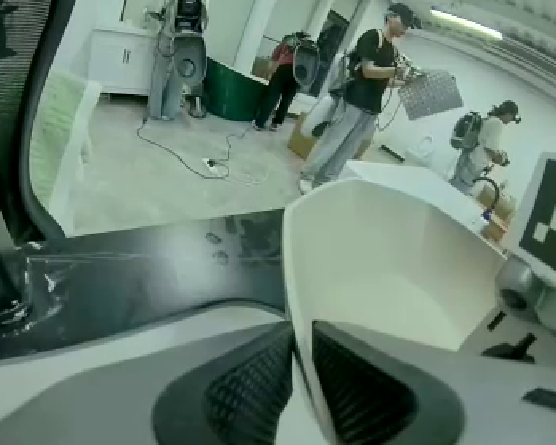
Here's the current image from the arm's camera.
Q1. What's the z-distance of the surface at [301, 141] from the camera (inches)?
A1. about 96.7 in

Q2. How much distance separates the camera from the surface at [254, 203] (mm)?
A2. about 1644 mm

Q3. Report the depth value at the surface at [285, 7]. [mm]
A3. about 2640 mm

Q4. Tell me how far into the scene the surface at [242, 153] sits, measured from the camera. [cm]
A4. about 212.4 cm

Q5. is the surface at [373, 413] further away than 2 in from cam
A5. yes

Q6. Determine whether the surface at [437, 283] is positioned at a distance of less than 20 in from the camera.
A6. yes

